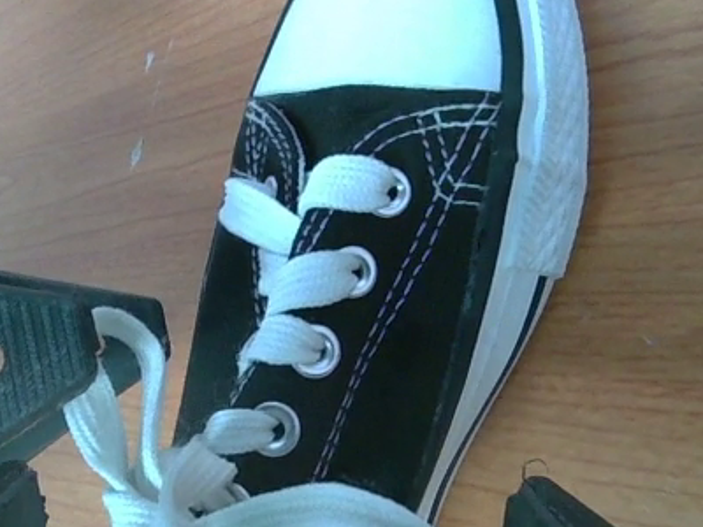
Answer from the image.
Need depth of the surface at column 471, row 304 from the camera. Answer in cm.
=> 13.3 cm
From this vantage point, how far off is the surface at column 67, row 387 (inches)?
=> 4.6 in
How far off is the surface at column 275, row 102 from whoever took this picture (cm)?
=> 16.2 cm
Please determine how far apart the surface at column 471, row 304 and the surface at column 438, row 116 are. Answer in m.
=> 0.036 m
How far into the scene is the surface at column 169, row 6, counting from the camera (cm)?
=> 26.5 cm
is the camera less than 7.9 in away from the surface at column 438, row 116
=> Yes
